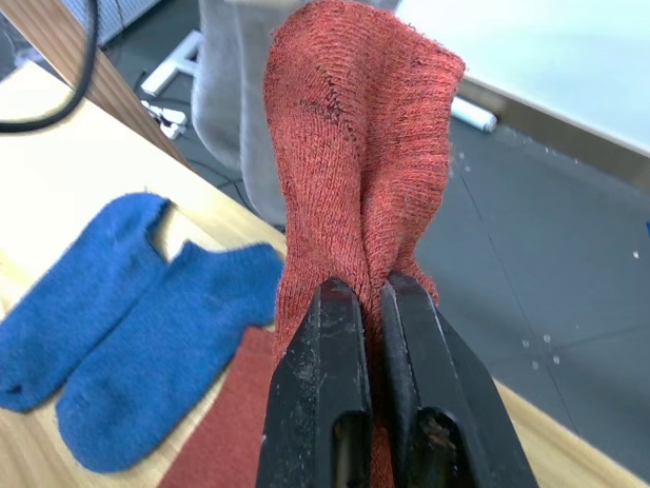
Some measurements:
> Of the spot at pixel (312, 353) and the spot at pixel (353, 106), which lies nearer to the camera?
The spot at pixel (312, 353)
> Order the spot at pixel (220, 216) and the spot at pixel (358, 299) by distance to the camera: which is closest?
The spot at pixel (358, 299)
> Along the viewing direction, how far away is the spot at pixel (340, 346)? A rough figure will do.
About 3 inches
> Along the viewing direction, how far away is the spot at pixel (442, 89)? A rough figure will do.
About 5 inches
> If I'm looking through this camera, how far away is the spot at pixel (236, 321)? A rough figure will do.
About 11 inches
